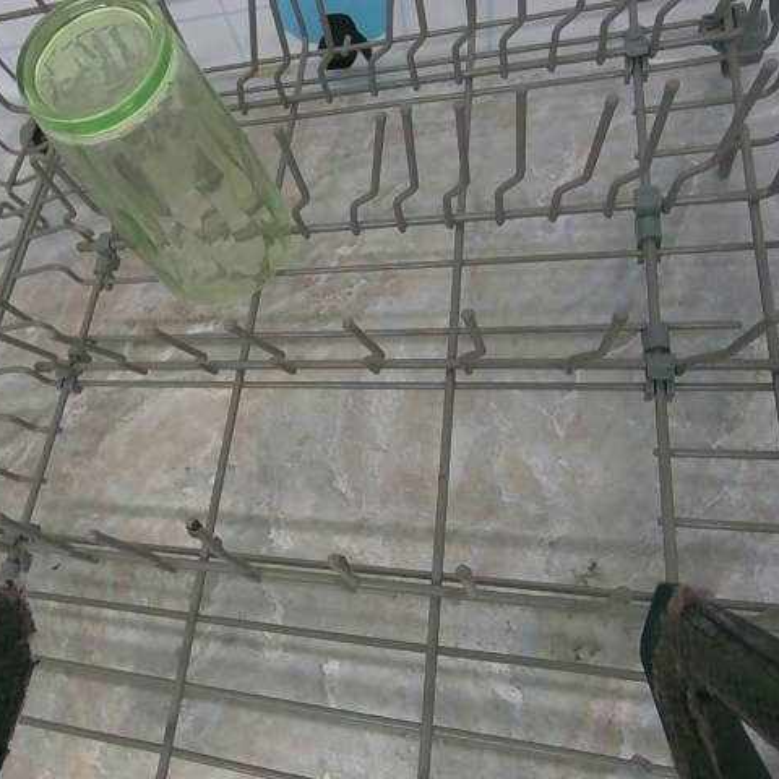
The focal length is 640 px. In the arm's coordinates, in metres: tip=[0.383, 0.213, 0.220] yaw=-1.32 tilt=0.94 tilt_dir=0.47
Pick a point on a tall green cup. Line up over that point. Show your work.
Tall green cup: at (161, 146)
Where the gripper would land: (469, 675)
Gap right in the picture ≈ -0.080 m
Gap up in the picture ≈ 0.174 m
Picture right, in the arm's axes = (cos(yaw), sin(yaw)) = (cos(-1.32), sin(-1.32)) = (0.248, -0.969)
Picture up, in the arm's axes = (-sin(yaw), cos(yaw)) = (0.969, 0.248)
Move = gap right · picture right + gap up · picture up = -0.080 · (0.248, -0.969) + 0.174 · (0.969, 0.248) = (0.149, 0.121) m
Target = tip + move = (0.383, 0.213) + (0.149, 0.121) = (0.532, 0.334) m
Distance to move = √(0.149² + 0.121²) = 0.192 m
Lined up already (within 0.02 m)? 0.192 ≥ 0.02, so no
